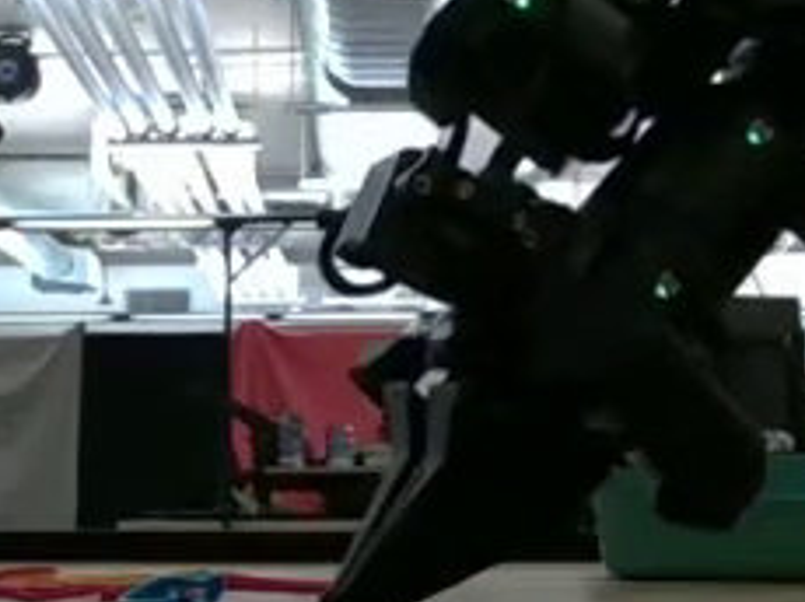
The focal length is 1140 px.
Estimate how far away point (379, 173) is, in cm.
35.3
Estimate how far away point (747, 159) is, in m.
0.354
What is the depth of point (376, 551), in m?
0.343
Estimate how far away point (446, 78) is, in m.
0.384
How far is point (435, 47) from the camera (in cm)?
37.7
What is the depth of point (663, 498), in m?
0.309
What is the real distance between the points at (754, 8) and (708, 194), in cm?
5.7
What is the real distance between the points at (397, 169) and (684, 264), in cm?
9.3
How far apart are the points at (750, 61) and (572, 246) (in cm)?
11.0
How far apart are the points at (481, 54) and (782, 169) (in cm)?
10.1
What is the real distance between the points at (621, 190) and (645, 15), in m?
0.066
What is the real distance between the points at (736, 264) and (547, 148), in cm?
7.1
